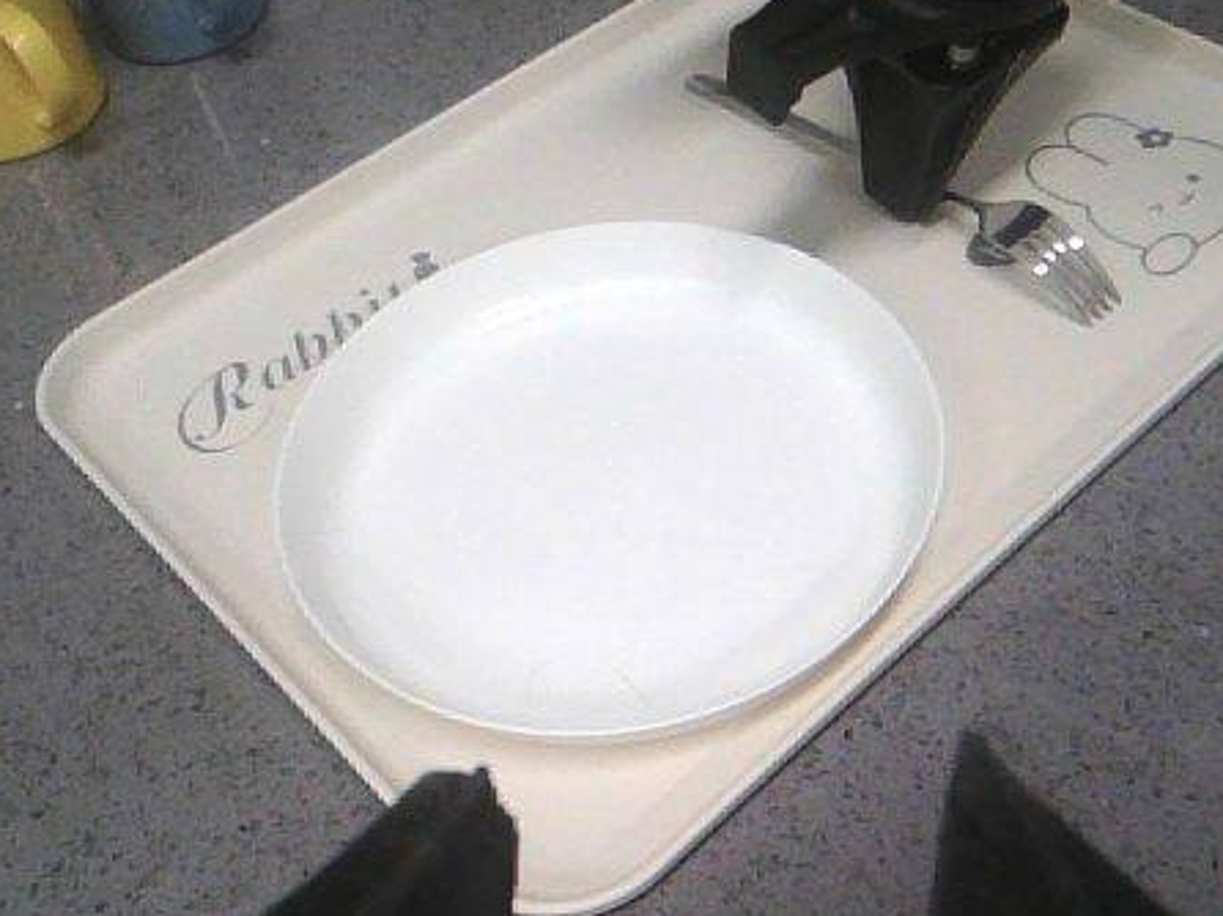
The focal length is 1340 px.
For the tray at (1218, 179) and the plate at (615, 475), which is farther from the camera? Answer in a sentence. Given the tray at (1218, 179) and the plate at (615, 475), the farther one from the lens is the tray.
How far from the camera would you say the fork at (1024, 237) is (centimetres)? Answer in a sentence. The camera is separated from the fork at (1024, 237) by 43.0 centimetres.
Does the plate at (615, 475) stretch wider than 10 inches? No
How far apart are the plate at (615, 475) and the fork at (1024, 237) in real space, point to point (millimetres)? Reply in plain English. Straight-line distance, the plate at (615, 475) to the fork at (1024, 237): 156 millimetres.
